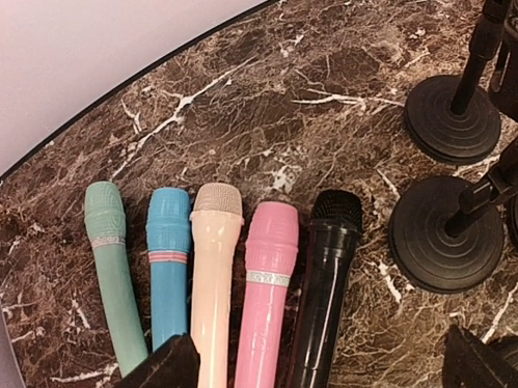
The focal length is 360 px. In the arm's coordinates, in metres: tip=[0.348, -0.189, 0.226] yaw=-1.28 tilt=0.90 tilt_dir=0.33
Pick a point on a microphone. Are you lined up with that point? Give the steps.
Microphone: at (335, 223)
Where the gripper would land if lowered vertically: (331, 342)
Offset right in the picture ≈ 0.006 m
Offset up in the picture ≈ 0.094 m
Picture right, in the arm's axes = (cos(yaw), sin(yaw)) = (cos(-1.28), sin(-1.28)) = (0.287, -0.958)
Picture up, in the arm's axes = (-sin(yaw), cos(yaw)) = (0.958, 0.287)
Move = offset right × picture right + offset up × picture up = 0.006 × (0.287, -0.958) + 0.094 × (0.958, 0.287) = (0.092, 0.021) m
New position = tip + move = (0.348, -0.189) + (0.092, 0.021) = (0.440, -0.168) m
Length of the move = √(0.092² + 0.021²) = 0.094 m
Lined up (within 0.02 m)? 0.094 ≥ 0.02, so no
